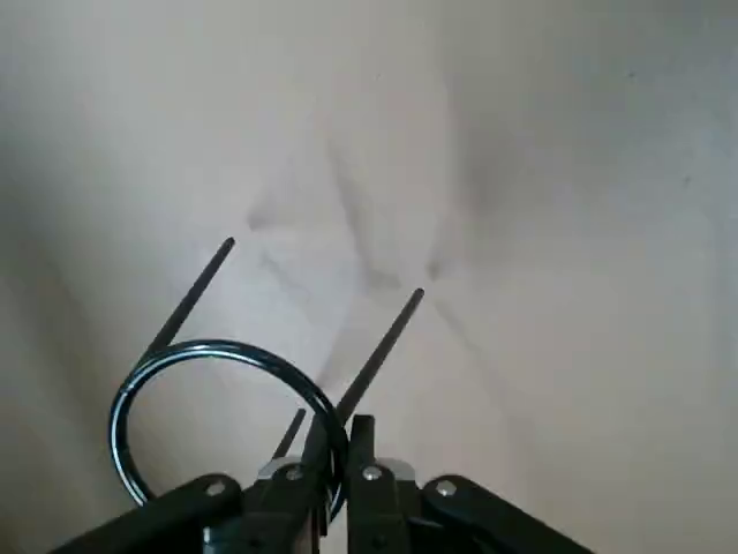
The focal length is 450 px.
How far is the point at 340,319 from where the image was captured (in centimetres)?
28.3

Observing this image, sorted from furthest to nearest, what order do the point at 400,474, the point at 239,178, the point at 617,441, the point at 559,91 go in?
the point at 617,441 → the point at 239,178 → the point at 559,91 → the point at 400,474

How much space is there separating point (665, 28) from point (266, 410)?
317 mm

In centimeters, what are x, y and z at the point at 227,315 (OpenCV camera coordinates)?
(-9.3, 2.4, 29.1)

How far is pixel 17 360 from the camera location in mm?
322

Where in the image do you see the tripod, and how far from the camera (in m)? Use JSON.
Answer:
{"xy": [226, 352], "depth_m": 0.136}

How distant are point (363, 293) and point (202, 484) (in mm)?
181

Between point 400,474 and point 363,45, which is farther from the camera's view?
point 363,45

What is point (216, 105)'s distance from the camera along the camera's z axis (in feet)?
0.832

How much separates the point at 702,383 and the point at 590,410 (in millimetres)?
66

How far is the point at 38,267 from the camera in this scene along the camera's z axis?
298 mm

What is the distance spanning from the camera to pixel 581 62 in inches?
8.91

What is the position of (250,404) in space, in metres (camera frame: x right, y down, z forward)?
(-0.083, 0.087, 0.308)

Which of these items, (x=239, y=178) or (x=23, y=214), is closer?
(x=239, y=178)

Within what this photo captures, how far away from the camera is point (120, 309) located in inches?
11.80

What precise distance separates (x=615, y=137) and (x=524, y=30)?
0.241 feet

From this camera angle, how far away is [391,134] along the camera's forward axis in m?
0.247

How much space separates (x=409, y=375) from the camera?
0.289 meters
